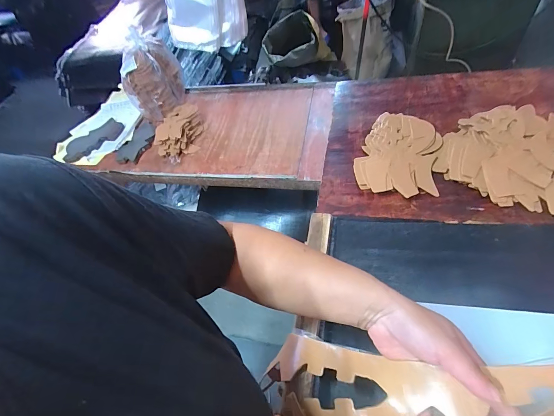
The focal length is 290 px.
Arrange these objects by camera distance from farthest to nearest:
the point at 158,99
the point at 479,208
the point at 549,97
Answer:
the point at 158,99 > the point at 549,97 > the point at 479,208

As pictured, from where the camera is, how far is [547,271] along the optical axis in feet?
1.22

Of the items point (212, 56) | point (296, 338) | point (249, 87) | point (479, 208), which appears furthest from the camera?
point (212, 56)

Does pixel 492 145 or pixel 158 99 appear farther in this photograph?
pixel 158 99

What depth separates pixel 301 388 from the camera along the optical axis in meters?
0.35

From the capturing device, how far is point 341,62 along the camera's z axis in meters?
2.08

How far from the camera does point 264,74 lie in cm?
226.1

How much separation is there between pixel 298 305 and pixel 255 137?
2.570 feet

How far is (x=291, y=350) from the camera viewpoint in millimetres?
372

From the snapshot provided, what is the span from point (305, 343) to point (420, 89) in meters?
0.60

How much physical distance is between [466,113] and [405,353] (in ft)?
1.70

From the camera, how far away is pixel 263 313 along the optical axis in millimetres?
401

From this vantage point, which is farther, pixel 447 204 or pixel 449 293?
pixel 447 204

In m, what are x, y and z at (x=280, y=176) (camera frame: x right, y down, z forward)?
(0.012, -0.097, 0.895)

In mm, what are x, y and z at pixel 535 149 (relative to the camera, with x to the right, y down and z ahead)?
(415, -94, 468)

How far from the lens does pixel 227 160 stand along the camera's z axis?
3.328ft

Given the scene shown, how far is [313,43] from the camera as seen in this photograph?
185.3cm

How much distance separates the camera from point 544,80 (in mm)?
591

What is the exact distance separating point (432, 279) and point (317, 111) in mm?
752

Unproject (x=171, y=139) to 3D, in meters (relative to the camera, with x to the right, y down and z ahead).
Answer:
(-0.351, -0.228, 0.973)

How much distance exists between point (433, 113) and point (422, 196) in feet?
0.70

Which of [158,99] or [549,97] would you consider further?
[158,99]

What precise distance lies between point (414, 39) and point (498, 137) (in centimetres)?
170.2
